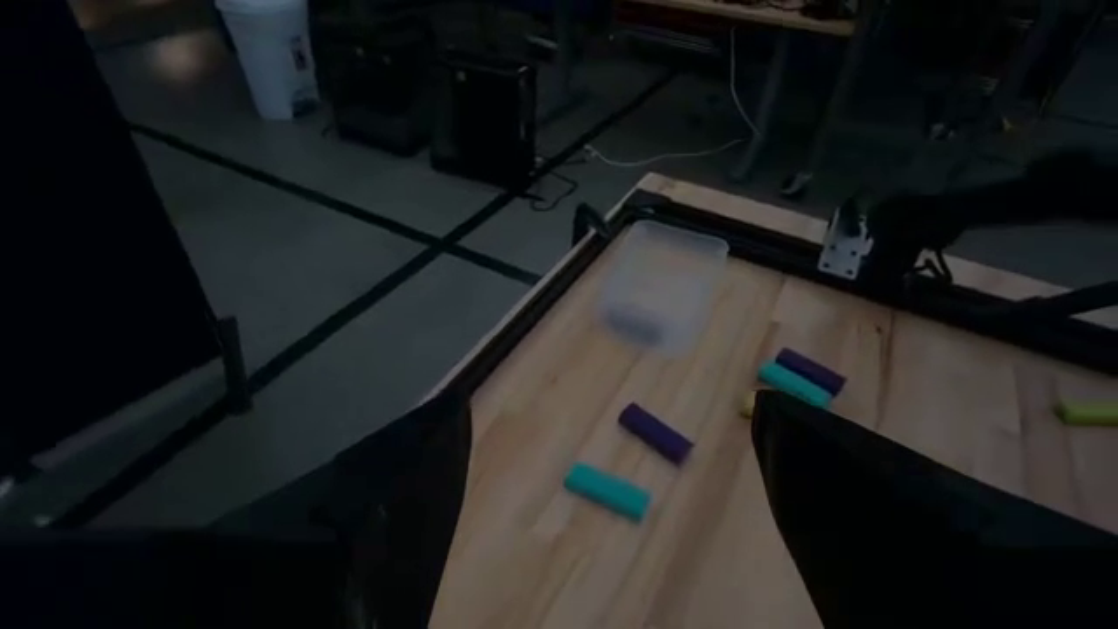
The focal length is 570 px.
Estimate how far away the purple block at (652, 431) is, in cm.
55.5
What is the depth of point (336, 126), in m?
3.045
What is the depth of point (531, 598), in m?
0.442
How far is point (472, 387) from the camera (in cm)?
60.1
